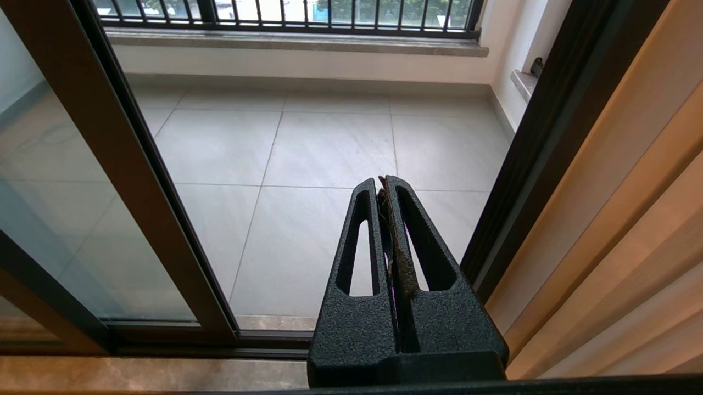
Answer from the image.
The camera sees the point at (x=297, y=225) at a depth of 1.40m.
Comparing how far the point at (x=290, y=153) and the point at (x=447, y=97) are from the camera, the farther is the point at (x=447, y=97).
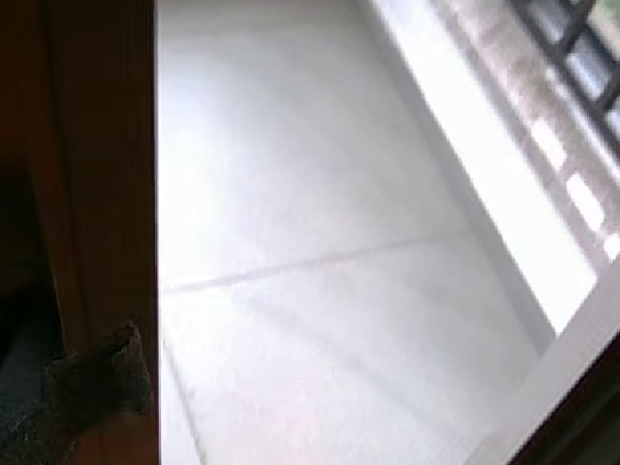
The camera sees the point at (x=441, y=68) at a depth of 1.64m.
